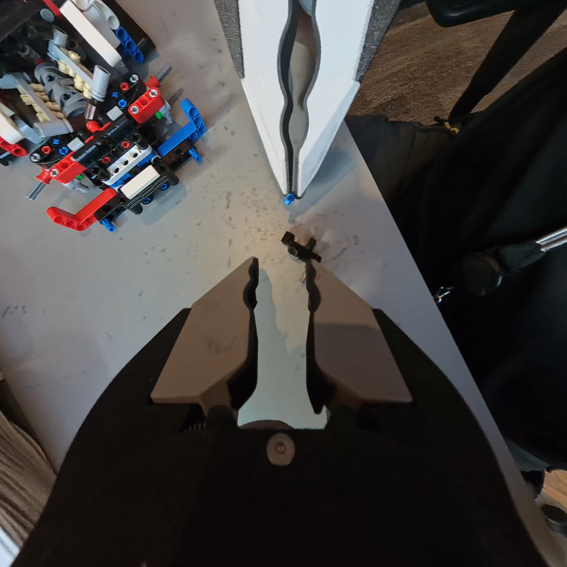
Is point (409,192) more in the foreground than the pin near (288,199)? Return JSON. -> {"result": false}
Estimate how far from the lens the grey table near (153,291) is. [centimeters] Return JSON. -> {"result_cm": 17.1}
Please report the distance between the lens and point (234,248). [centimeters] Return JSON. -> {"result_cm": 17.4}
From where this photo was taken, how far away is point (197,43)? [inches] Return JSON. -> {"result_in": 7.3}
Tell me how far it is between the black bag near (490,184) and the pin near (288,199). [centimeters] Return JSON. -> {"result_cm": 13.6}
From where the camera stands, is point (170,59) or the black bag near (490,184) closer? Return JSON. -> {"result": "black bag near (490,184)"}
